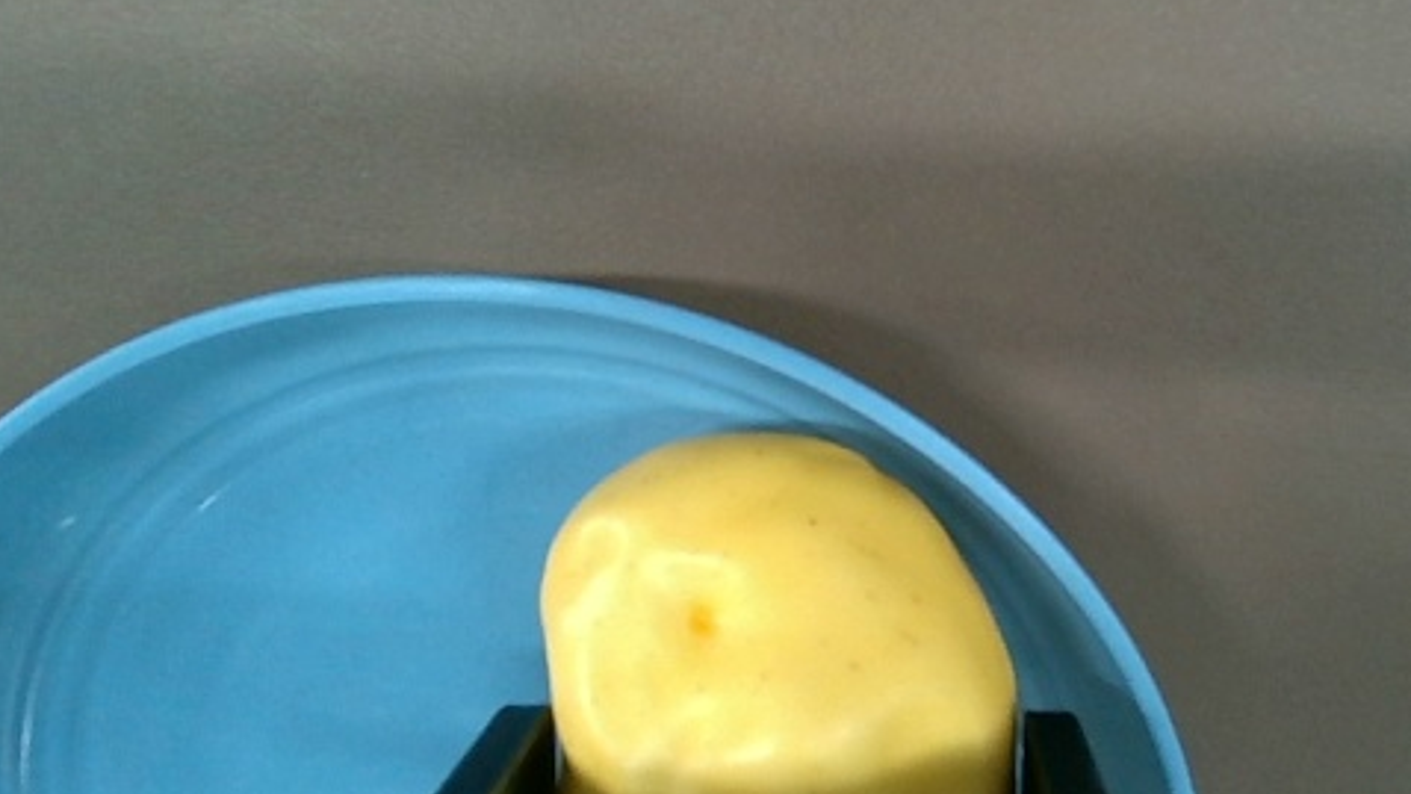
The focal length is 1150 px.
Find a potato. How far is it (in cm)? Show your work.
Position in the image: (777, 698)
Edges: (559, 740), (1016, 740)
Size in the image = 1016 - 559 = 457 px
Real size ≈ 5.6 cm
Distance from the camera = focal length × real size / size in the image = 1150 × 5.6 / 457 = 14.1 cm
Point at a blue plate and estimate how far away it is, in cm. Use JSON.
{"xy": [216, 550], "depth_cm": 16.8}
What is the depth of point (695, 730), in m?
0.130
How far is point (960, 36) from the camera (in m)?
0.155
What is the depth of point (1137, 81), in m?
0.156
